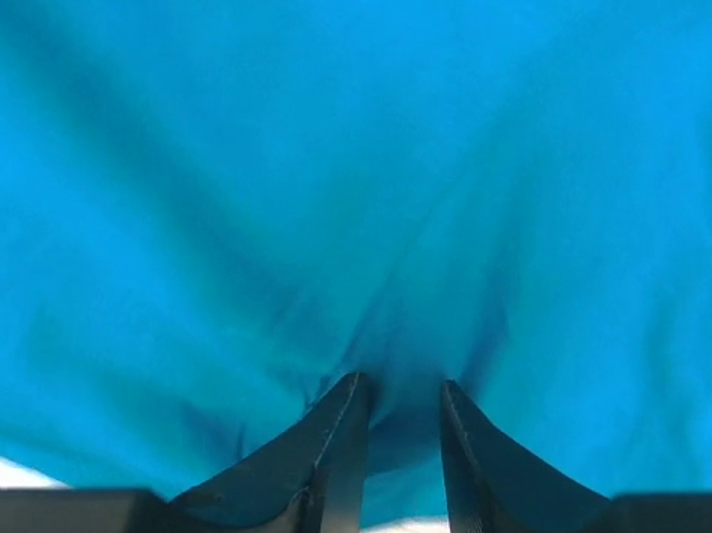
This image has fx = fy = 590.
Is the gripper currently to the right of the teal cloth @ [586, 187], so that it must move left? No
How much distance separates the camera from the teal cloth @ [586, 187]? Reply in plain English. Measured from the camera, the teal cloth @ [586, 187] is 5.1 in away.
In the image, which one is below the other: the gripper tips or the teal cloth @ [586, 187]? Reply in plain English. The gripper tips appear below the teal cloth @ [586, 187] in the image.
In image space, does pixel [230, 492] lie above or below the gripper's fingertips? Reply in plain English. Pixel [230, 492] appears below the gripper's fingertips in the frame.
